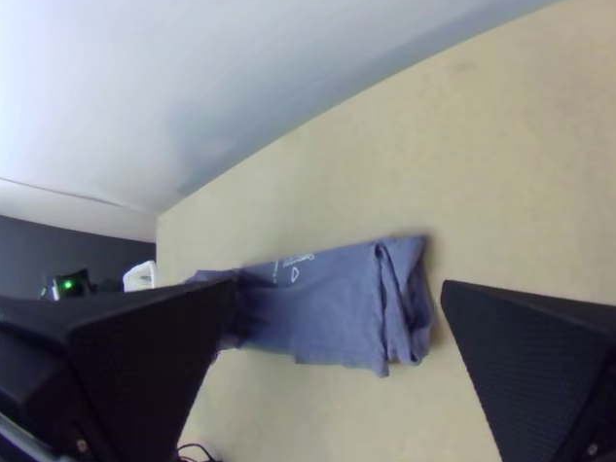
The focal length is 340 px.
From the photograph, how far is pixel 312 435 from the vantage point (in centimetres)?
45.6

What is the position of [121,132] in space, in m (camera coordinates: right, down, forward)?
(-0.463, -0.227, 0.701)

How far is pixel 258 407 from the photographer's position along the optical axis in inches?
21.46

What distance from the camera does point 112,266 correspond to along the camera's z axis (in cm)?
162.5

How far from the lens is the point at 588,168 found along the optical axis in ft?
0.814

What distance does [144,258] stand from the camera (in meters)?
1.786

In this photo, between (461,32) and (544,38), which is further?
(461,32)

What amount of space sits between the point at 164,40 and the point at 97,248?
151.1cm

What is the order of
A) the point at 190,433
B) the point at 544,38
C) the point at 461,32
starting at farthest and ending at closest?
the point at 190,433
the point at 461,32
the point at 544,38

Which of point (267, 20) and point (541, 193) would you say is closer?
point (541, 193)

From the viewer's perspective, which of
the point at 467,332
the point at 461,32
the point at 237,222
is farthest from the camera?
the point at 237,222

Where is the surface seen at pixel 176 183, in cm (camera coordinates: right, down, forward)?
(-43.1, -14.8, 102.7)

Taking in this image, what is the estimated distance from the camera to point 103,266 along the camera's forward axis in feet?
5.204

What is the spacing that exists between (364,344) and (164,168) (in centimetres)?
78.1

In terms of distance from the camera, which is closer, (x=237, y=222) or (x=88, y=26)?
(x=88, y=26)

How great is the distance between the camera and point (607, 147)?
0.232 m

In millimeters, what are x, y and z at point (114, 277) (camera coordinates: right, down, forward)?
(-1076, 275, 1621)

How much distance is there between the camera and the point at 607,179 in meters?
0.232

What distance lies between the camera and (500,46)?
0.320 metres

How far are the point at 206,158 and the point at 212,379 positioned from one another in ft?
1.868

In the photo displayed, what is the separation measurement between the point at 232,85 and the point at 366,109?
11.56 inches

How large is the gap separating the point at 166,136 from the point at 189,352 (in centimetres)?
79.3

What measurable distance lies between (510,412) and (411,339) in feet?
1.016
